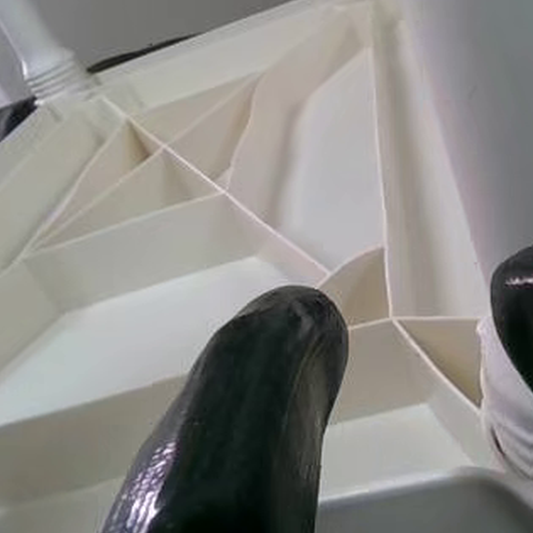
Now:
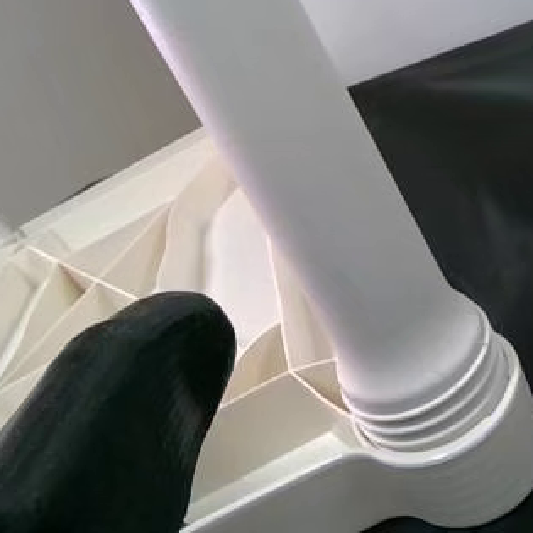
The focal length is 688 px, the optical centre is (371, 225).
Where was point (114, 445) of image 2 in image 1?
on the gripper
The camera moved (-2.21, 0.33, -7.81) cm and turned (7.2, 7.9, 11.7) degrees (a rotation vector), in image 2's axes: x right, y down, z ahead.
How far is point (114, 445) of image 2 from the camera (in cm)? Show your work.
In image 1: it moves with the camera, so can't triangulate
Depth by eye ≈ 6.7 cm
